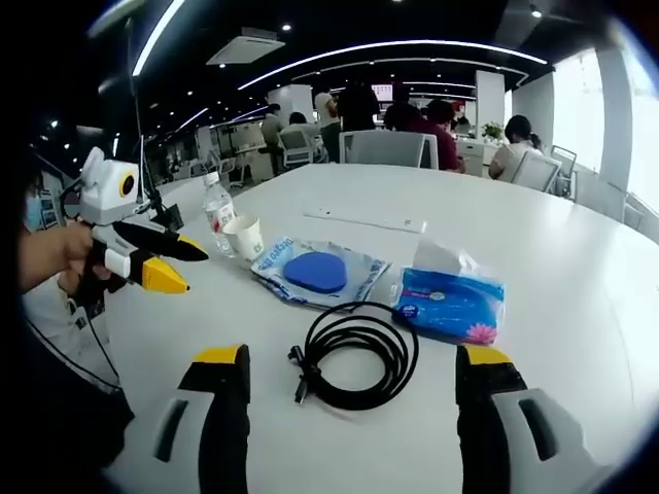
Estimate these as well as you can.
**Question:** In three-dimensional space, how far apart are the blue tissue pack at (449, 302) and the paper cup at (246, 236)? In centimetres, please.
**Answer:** Straight line: 32.4 cm.

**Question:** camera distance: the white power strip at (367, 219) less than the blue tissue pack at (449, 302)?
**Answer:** no

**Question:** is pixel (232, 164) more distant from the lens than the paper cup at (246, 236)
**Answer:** yes

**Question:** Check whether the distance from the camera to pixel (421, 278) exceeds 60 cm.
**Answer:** no

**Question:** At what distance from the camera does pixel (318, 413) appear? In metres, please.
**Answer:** The camera is 0.172 m from pixel (318, 413).

